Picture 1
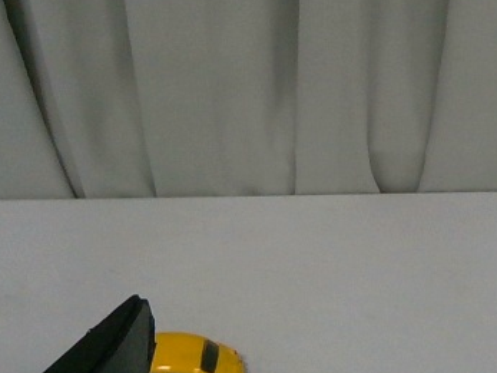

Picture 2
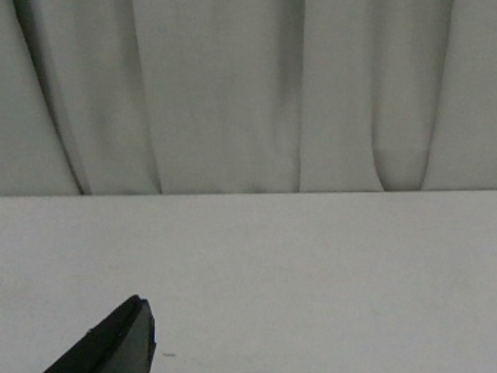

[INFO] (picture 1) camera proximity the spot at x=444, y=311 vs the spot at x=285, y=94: The spot at x=444, y=311.
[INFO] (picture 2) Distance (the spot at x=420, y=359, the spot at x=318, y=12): 27.9cm.
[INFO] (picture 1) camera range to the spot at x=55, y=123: 56.6cm.
